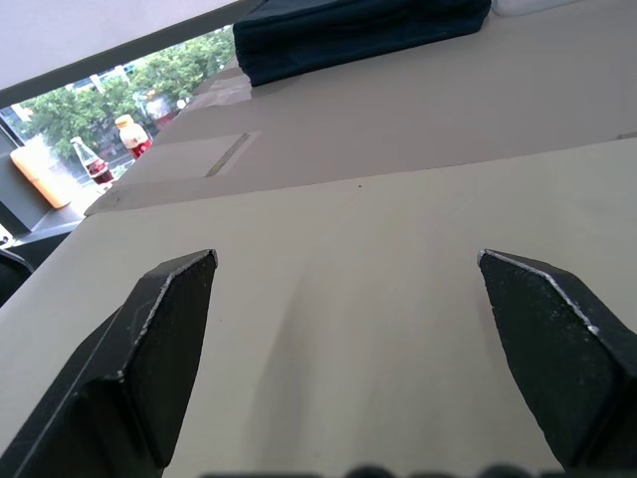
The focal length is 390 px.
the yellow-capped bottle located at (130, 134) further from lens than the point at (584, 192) yes
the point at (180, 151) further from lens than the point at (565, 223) yes
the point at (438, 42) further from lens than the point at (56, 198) no
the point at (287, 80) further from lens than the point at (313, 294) yes
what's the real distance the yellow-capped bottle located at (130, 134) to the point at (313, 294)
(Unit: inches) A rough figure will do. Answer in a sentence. The estimated distance from the point at (313, 294) to the yellow-capped bottle located at (130, 134) is 37 inches.
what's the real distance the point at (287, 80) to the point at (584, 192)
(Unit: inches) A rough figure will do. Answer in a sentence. As the crow flies, the point at (287, 80) to the point at (584, 192) is 12 inches.
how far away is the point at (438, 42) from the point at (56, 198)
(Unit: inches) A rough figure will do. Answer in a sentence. Measured in 3D, the distance from the point at (56, 198) to the point at (438, 42) is 43 inches.
